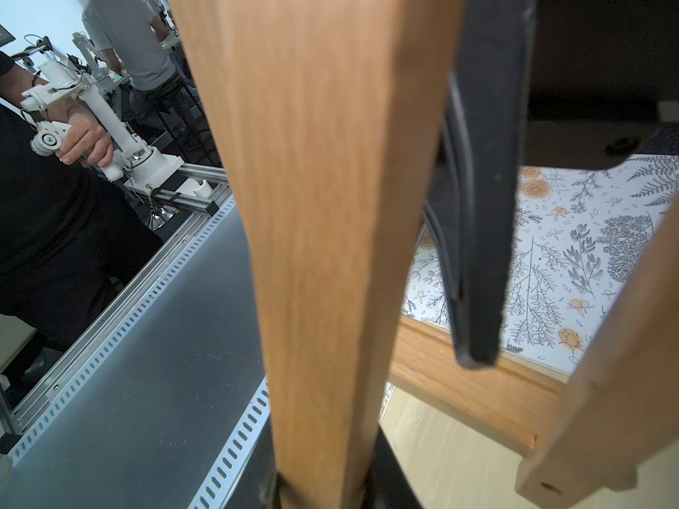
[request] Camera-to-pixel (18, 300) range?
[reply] 662 millimeters from the camera.
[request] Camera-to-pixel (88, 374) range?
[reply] 500 millimeters from the camera.
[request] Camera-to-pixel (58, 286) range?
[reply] 696 millimeters from the camera.
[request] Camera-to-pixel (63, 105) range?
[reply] 596 millimeters from the camera.
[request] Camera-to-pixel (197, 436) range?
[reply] 382 millimeters from the camera.
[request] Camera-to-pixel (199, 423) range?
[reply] 392 millimeters from the camera.
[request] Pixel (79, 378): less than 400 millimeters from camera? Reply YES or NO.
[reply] NO
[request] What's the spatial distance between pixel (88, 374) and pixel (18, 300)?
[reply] Around 394 millimeters, point to point.
